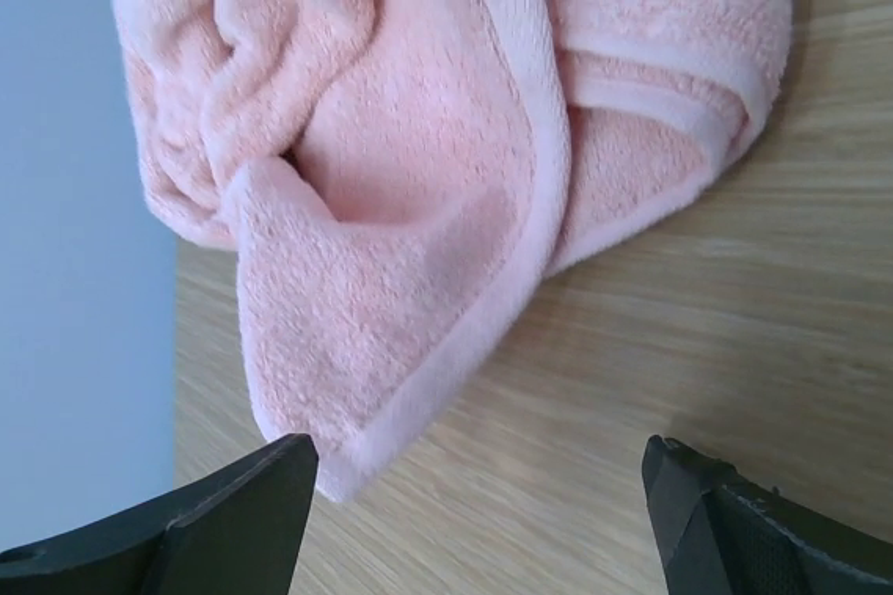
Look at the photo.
Going 200 mm along the direction the fingers point: short of the large plain salmon-pink terry towel at x=400, y=160 still? Write 1 for yes and 0 for no. 0
In which direction and by how much should the end effector translate sideways to align with the large plain salmon-pink terry towel at x=400, y=160? (in millimeters) Just the number. Use signs: + is right. -25
